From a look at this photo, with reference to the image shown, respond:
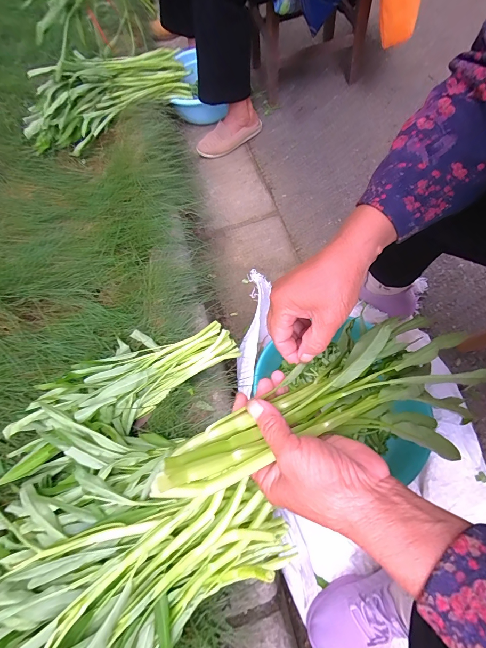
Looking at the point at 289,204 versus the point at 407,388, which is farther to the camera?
the point at 289,204

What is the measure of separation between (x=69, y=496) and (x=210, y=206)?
0.76 metres

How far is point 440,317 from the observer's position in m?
0.69

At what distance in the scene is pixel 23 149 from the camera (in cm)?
96.8

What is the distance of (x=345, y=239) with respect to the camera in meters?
0.26

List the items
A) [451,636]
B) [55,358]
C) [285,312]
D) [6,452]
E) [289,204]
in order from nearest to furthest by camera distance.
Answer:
[451,636]
[285,312]
[6,452]
[55,358]
[289,204]

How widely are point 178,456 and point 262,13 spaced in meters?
1.31

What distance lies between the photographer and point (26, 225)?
0.86m

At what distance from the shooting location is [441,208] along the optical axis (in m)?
0.26

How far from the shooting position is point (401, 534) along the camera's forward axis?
0.19m

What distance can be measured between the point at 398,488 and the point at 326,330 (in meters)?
0.12

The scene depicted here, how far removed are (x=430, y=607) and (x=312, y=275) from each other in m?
0.21

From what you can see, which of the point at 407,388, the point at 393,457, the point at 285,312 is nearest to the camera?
the point at 285,312

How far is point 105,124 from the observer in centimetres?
90.9

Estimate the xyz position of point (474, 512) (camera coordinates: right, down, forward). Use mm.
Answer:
(402, 323, 550)

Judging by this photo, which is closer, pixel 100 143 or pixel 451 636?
pixel 451 636

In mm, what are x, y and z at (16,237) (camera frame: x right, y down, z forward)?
(-609, -238, 846)

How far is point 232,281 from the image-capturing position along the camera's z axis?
0.81 meters

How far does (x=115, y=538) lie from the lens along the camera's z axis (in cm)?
42.6

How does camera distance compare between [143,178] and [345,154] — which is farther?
[345,154]

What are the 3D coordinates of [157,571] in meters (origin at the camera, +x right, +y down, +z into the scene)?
(-0.101, 0.292, 0.399)

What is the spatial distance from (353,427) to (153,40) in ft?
5.75

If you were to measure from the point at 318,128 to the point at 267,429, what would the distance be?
104.1 cm
